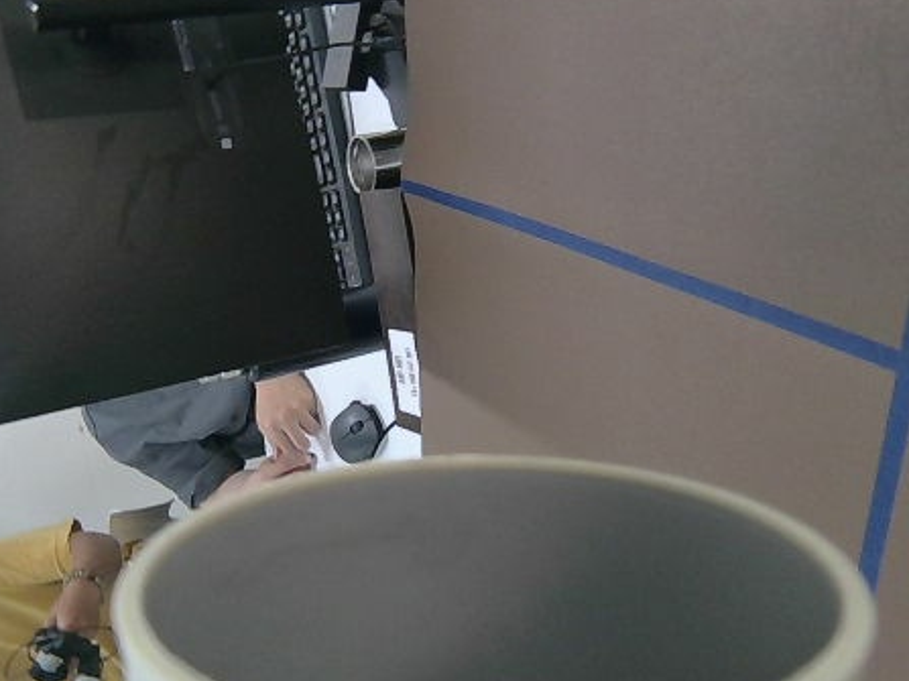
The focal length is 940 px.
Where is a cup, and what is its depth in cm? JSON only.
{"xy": [434, 659], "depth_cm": 14.6}
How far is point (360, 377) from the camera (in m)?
1.128
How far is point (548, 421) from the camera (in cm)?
62.3
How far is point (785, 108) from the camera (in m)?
0.407
